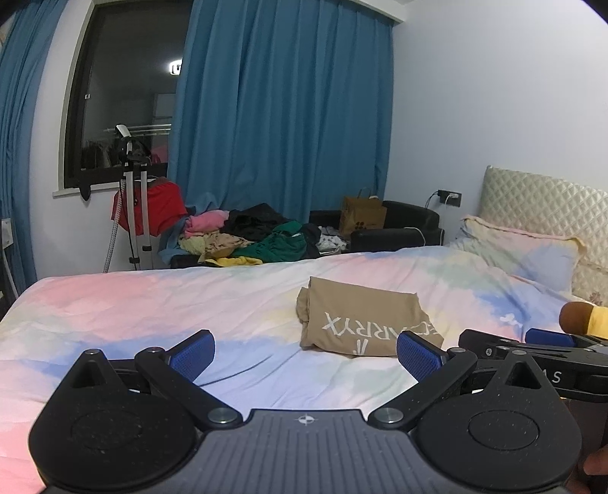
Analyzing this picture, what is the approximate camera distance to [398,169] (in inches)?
78.35

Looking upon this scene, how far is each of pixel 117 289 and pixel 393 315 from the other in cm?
66.8

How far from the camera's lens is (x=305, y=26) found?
1.501 metres

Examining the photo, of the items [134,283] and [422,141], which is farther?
[422,141]

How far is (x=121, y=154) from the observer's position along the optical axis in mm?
919

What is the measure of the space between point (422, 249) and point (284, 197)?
1.071 metres

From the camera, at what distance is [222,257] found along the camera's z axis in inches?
54.41

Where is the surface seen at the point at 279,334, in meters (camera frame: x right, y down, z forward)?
(-0.053, 0.137, 0.534)

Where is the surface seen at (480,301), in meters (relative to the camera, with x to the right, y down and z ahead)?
(0.494, 0.109, 0.694)

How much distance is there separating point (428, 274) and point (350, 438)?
0.903m

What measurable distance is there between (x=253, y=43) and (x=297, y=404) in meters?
1.975

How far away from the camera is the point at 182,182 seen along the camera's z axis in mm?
1545

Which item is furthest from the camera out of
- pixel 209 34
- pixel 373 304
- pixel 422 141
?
pixel 422 141

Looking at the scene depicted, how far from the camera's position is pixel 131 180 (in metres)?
1.026

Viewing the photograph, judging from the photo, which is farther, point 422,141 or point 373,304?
point 422,141

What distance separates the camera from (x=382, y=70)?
1805 millimetres

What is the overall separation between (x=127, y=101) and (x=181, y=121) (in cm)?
54.4

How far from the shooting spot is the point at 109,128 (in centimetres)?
141.1

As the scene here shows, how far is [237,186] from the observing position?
1.739m

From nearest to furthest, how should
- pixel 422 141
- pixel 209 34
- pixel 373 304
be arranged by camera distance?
pixel 373 304
pixel 209 34
pixel 422 141

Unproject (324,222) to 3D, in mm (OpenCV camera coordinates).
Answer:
(129, -291, 2014)

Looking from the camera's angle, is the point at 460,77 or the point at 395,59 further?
the point at 395,59

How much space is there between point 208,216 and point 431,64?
6.038 ft
